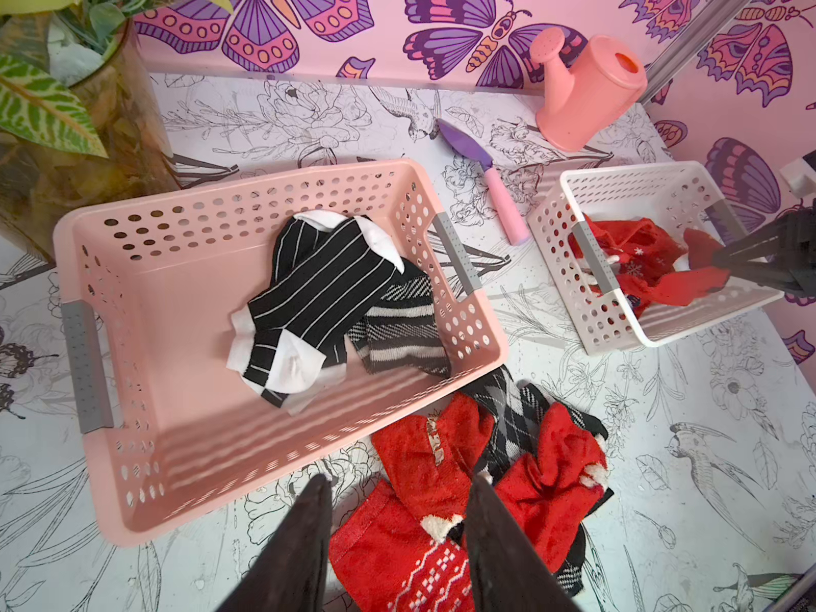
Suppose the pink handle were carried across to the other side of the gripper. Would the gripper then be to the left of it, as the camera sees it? No.
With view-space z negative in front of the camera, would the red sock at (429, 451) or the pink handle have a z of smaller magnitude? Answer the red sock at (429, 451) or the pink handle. The red sock.
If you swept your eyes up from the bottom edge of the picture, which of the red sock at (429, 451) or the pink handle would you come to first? The red sock.
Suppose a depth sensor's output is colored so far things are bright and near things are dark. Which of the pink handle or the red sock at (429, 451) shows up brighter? The pink handle.
